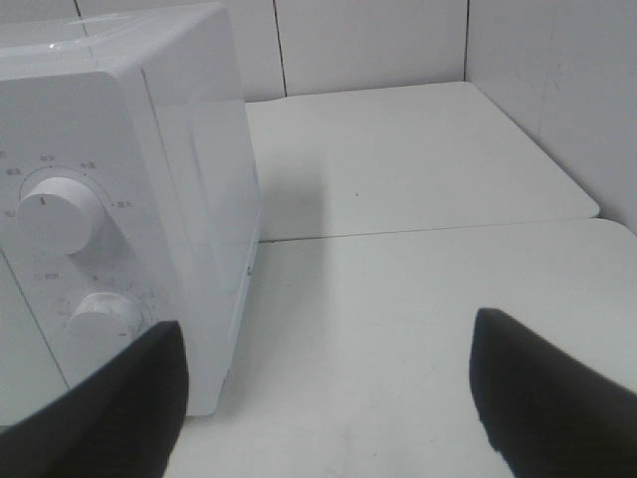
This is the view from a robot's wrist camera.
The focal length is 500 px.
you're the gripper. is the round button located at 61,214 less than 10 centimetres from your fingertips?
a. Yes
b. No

b

